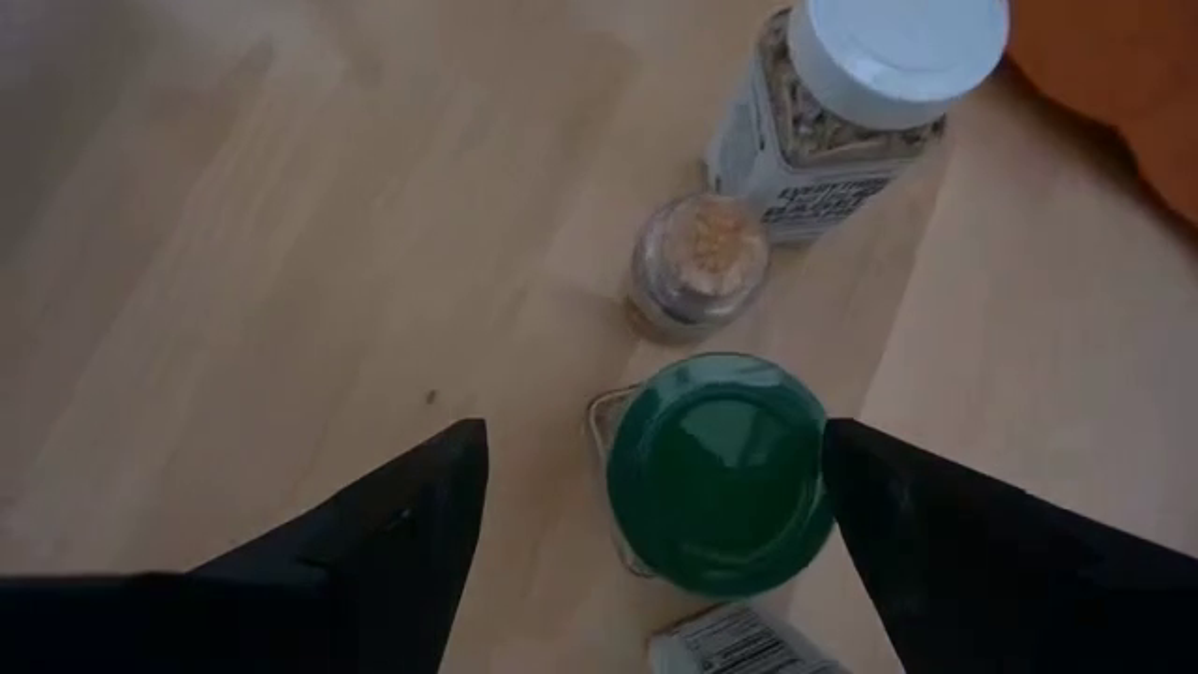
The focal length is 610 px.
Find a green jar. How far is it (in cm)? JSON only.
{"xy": [721, 512], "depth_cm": 10.5}
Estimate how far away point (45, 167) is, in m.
0.216
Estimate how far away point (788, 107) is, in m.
0.141
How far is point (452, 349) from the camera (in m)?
0.211
